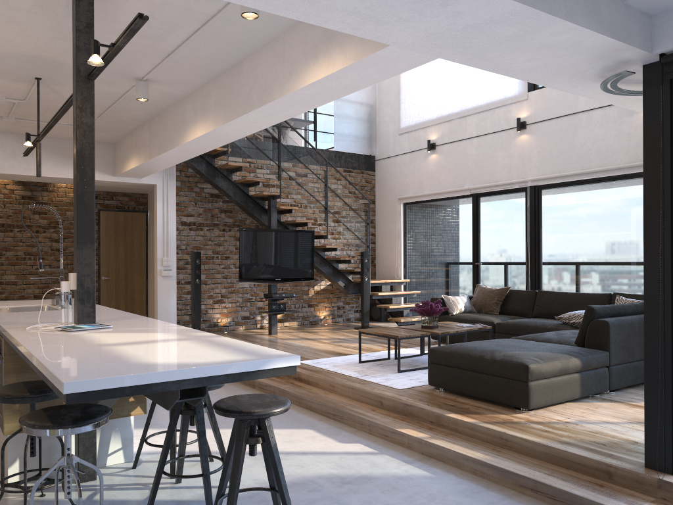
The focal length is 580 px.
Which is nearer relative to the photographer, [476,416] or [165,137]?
[476,416]

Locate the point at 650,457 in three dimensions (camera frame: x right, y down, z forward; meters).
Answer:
(1.59, 0.99, 2.95)

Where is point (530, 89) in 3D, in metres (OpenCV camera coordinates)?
(2.60, -2.30, 7.80)

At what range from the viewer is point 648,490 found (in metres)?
2.87

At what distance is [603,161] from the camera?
6932 mm

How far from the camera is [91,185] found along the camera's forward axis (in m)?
3.37

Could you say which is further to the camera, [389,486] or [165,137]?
[165,137]

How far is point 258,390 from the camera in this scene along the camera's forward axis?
18.7 ft

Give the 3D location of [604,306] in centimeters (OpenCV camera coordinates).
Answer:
(221, 37, 479)

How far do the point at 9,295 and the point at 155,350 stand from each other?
301 inches

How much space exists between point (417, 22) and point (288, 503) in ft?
7.00

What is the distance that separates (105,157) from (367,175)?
4463 mm

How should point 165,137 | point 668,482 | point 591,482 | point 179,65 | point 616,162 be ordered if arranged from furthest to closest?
1. point 616,162
2. point 165,137
3. point 179,65
4. point 591,482
5. point 668,482

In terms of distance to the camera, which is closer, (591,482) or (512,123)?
(591,482)

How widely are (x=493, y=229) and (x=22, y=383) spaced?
672cm

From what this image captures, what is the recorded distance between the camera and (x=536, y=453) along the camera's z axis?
340cm

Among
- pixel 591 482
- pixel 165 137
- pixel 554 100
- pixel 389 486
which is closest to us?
pixel 591 482

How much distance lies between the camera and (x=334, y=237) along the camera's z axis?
9976 mm

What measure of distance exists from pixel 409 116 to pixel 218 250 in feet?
12.7

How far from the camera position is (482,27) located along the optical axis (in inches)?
97.4

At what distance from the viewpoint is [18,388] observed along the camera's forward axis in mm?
2902

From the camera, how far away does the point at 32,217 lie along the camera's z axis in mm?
8923

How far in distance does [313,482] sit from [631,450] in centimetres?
179
